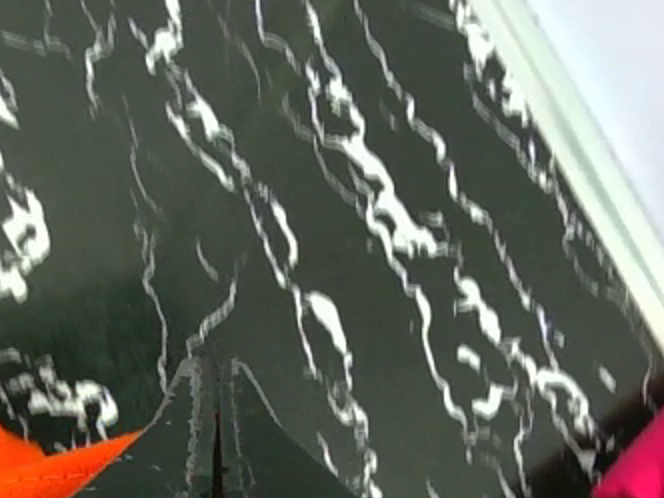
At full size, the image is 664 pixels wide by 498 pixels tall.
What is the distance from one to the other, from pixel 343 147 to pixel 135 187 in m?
0.097

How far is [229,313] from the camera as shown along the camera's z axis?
309 mm

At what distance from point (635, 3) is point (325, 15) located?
0.171 metres

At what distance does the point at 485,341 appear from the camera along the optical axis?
34.9cm

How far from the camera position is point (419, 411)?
1.068 feet

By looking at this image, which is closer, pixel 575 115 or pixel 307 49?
pixel 307 49

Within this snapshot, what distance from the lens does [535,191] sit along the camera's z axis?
388 millimetres

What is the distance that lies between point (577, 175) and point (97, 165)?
9.22 inches

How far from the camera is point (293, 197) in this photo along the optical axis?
337mm

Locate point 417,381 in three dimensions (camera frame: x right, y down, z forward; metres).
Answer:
(0.034, 0.055, 0.330)

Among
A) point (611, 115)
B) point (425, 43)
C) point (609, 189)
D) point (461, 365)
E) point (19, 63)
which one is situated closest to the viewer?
point (19, 63)

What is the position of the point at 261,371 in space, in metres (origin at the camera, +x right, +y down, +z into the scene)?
(-0.028, 0.048, 0.305)

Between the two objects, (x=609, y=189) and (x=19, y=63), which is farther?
(x=609, y=189)

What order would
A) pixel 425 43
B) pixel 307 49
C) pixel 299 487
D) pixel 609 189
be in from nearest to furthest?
pixel 299 487 → pixel 307 49 → pixel 425 43 → pixel 609 189

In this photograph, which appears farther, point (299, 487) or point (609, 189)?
point (609, 189)

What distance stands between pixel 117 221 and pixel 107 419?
78 mm

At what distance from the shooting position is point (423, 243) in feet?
1.163

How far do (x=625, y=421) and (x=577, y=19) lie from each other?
9.05 inches

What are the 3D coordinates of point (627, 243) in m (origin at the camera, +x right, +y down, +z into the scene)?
(0.145, -0.002, 0.412)

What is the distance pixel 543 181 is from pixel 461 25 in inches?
3.49

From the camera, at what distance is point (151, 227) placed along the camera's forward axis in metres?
0.308

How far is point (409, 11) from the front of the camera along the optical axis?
398 mm

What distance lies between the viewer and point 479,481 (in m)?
0.325
